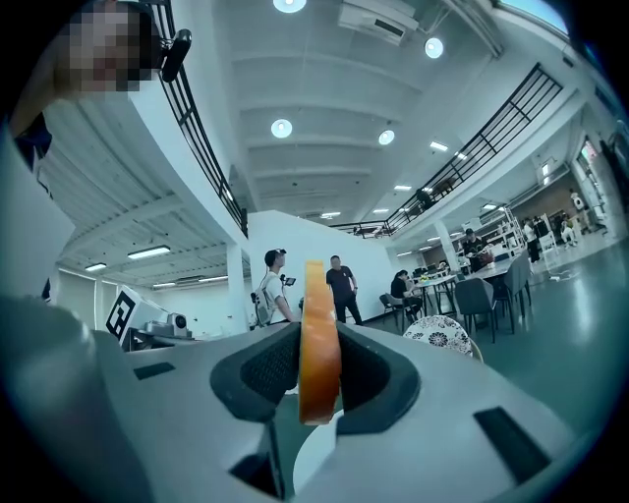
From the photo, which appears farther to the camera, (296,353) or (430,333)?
(430,333)

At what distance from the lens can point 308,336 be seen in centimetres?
8.5

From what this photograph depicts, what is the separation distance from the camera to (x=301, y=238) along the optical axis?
143.12 inches

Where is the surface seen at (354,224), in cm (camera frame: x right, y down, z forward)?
(150.2, -98.6, 563.3)

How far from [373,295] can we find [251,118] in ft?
18.083

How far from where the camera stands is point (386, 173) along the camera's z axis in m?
5.086

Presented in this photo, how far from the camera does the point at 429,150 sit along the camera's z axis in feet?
12.057

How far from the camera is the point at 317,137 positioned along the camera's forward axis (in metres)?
3.858

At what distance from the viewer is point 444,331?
55.7 centimetres

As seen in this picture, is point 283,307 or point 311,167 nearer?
point 283,307

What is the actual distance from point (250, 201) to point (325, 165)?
303.0cm

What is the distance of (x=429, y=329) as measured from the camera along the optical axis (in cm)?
62.5

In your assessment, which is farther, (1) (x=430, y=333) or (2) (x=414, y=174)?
(2) (x=414, y=174)

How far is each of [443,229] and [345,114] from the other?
4.392 m

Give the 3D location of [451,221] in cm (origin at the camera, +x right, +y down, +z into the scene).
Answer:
(439.0, -91.2, 375.7)

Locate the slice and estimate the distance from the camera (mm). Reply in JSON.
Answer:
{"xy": [318, 333], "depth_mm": 87}

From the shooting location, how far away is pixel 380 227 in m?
5.868

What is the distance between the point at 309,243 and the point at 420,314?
9.699 ft
